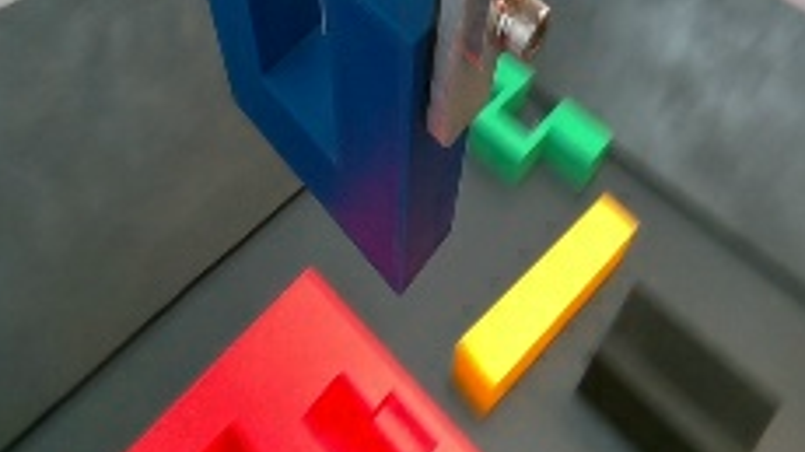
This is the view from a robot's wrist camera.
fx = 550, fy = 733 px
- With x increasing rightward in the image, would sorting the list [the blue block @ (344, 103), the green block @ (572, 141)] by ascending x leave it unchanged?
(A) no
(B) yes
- B
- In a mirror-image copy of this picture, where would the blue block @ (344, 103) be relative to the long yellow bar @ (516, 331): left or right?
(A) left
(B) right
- B
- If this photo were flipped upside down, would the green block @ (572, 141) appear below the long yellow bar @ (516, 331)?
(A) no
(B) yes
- B
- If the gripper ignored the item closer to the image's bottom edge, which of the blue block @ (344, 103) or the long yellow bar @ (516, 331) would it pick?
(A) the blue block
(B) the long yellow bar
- A
